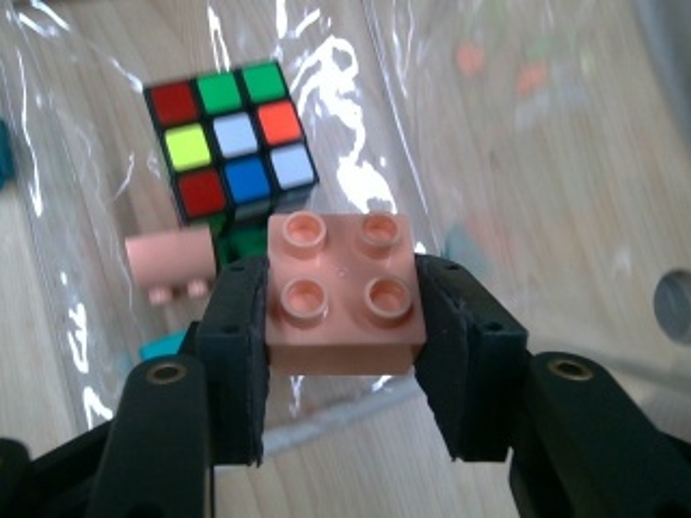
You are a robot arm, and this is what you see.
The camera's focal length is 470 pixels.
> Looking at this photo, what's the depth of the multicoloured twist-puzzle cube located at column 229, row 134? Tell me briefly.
I'd say 7 inches.
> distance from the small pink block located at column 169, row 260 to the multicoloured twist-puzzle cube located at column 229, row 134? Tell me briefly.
That's roughly 2 inches.
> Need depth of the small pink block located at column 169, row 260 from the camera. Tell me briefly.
Its depth is about 7 inches.
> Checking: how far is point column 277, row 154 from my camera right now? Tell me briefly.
Somewhere near 7 inches.
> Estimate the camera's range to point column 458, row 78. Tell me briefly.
It's about 11 inches away.
